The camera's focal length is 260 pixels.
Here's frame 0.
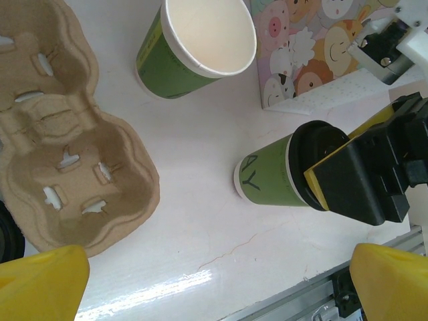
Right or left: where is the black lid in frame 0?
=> left
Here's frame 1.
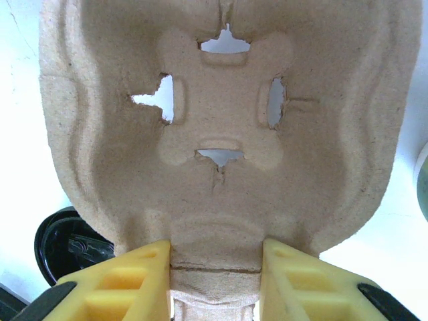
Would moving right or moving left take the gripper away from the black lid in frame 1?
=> right
